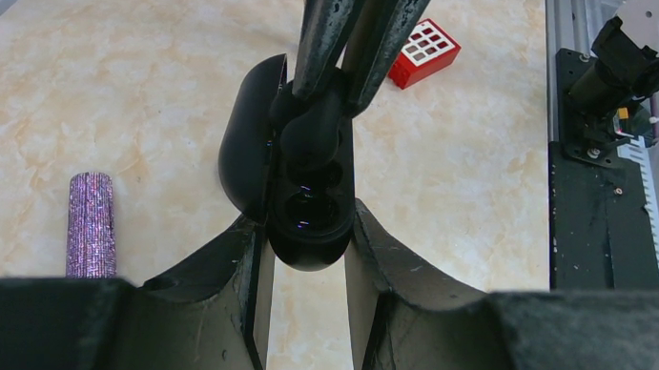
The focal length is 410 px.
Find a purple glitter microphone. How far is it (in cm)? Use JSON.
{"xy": [91, 225], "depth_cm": 35.6}
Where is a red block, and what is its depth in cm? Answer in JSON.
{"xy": [423, 53], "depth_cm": 52.9}
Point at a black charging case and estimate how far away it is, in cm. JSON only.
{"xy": [309, 203], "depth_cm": 10.9}
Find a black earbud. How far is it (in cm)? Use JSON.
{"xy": [312, 131], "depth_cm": 9.1}
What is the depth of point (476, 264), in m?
0.426
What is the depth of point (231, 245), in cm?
9.7
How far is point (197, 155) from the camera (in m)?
0.446
